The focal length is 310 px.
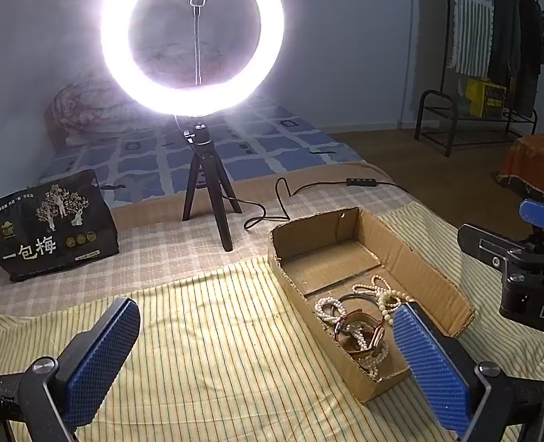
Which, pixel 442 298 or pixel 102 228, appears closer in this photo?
pixel 442 298

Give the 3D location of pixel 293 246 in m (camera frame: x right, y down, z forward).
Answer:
(0.033, 0.038, 0.460)

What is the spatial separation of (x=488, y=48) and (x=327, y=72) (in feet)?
4.07

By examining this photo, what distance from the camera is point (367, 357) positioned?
308 millimetres

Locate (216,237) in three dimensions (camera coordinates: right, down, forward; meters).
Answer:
(-0.096, 0.029, 0.525)

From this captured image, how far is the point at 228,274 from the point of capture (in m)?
0.44

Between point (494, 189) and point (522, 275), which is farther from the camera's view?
point (494, 189)

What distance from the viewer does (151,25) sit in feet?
1.06

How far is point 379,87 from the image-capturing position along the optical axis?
1899 mm

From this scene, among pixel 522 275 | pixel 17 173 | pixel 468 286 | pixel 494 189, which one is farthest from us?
pixel 494 189

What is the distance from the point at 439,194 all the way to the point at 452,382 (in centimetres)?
148.3

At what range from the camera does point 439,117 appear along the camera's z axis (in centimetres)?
212.9

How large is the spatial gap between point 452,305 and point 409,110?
2.14m

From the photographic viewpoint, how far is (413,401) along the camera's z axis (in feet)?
0.89

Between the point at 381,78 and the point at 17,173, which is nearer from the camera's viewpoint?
the point at 17,173

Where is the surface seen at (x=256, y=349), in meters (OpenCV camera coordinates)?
(-0.017, 0.152, 0.341)

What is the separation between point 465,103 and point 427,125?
17.03 inches

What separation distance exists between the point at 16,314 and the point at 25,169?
613 millimetres

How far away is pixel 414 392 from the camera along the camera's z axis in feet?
0.92

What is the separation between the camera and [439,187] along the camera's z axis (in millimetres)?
1383

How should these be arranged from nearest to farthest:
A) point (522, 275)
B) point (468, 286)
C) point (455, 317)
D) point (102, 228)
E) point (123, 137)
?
1. point (522, 275)
2. point (455, 317)
3. point (468, 286)
4. point (102, 228)
5. point (123, 137)

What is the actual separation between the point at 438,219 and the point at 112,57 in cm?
61.6

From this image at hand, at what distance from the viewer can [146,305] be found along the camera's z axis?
0.39 m
